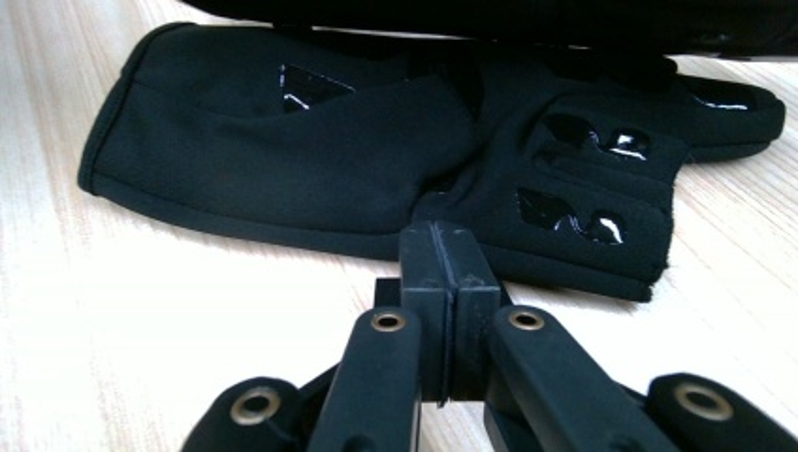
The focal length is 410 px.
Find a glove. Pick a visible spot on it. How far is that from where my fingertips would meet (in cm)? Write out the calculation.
Where the fingertips would meet: pixel (430, 249), depth ≈ 11.2 cm
Glove: pixel (298, 138), depth ≈ 12.2 cm
Forward = object depth - fingertip depth = 12.2 - 11.2 = 1.0 cm
Right of the fingertips ≈ -3.9 cm
Down from the fingertips ≈ -3.3 cm
Distance = √(forward² + right² + down²) = √(1.0² + (-3.9)² + (-3.3)²) = 5.2 cm
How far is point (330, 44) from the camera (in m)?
0.143
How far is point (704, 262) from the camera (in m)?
0.119
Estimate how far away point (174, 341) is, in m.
0.117
